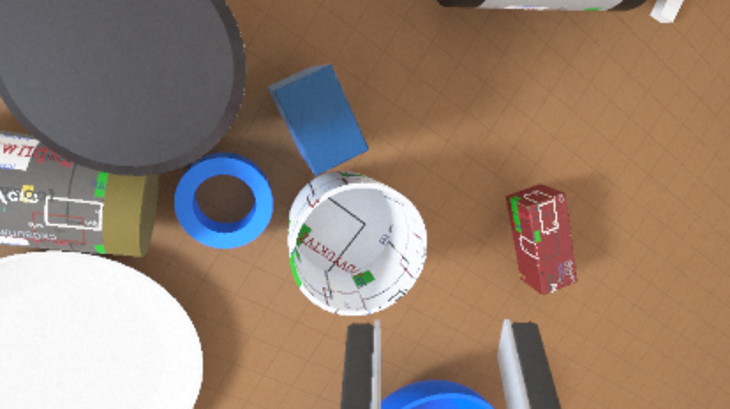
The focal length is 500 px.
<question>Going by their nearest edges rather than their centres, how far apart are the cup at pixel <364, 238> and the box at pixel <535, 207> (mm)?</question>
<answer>~76 mm</answer>
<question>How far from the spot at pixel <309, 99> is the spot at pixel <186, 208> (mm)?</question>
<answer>~96 mm</answer>
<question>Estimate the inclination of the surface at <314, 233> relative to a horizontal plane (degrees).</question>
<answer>~0 deg</answer>
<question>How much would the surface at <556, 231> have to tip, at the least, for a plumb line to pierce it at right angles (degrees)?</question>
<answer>~0 deg</answer>
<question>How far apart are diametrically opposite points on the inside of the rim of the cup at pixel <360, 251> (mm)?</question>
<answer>~66 mm</answer>
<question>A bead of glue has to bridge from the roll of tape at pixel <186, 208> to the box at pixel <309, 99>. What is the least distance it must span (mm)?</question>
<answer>~23 mm</answer>
